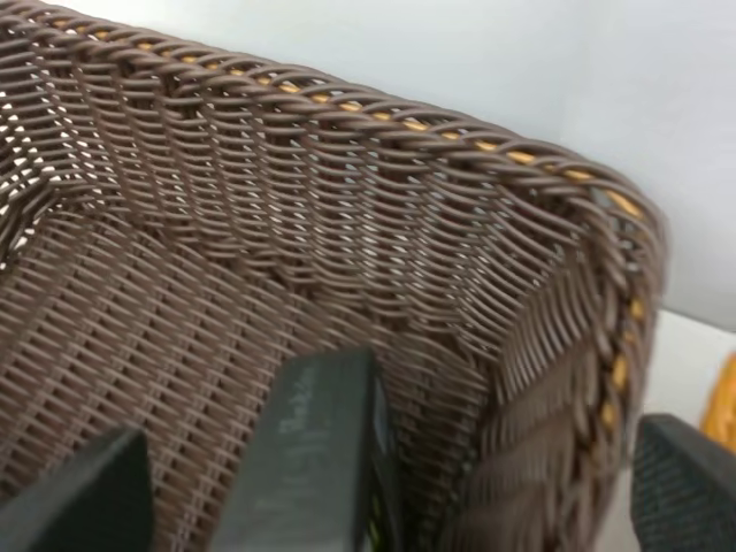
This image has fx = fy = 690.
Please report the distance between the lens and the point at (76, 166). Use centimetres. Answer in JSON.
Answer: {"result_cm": 32.8}
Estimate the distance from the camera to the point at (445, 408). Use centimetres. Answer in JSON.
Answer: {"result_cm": 28.6}
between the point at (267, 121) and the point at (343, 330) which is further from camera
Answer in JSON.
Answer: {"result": "point at (343, 330)"}
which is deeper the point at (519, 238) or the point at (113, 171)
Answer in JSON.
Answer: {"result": "point at (113, 171)"}
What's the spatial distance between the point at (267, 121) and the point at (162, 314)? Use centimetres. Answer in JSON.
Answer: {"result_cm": 11.7}
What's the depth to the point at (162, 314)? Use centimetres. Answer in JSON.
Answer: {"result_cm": 31.6}
